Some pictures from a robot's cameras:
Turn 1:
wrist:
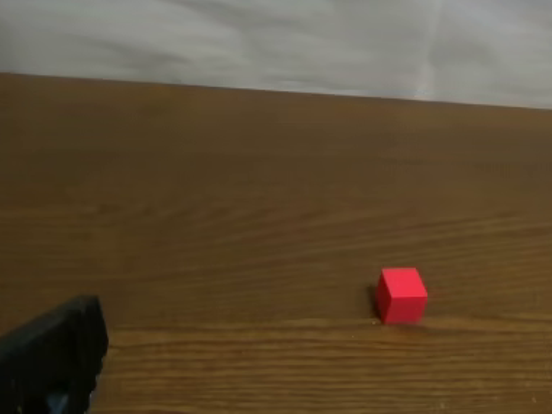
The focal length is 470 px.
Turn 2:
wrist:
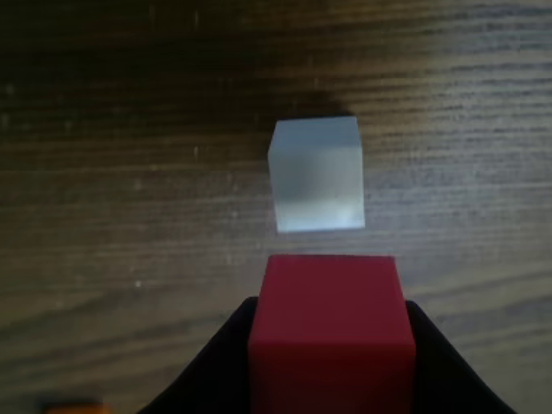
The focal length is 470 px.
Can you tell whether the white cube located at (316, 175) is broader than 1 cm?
yes
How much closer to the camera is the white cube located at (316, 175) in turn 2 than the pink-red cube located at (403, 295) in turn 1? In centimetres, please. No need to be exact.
18 cm
